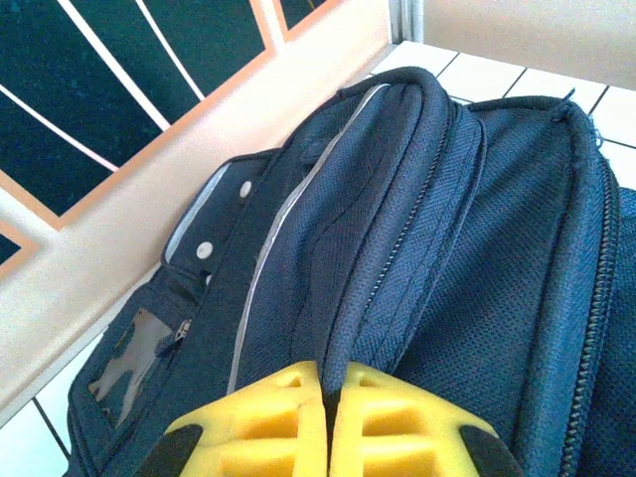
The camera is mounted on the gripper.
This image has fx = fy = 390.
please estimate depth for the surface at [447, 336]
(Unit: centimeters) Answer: 9.9 centimeters, roughly.
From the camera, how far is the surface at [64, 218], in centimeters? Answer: That's 39.4 centimeters.
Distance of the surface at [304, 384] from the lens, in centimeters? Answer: About 8.0 centimeters from the camera.
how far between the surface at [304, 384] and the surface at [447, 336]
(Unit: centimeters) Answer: Just about 4.0 centimeters.
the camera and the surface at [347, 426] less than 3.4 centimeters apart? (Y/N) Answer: N
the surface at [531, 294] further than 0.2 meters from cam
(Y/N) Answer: N
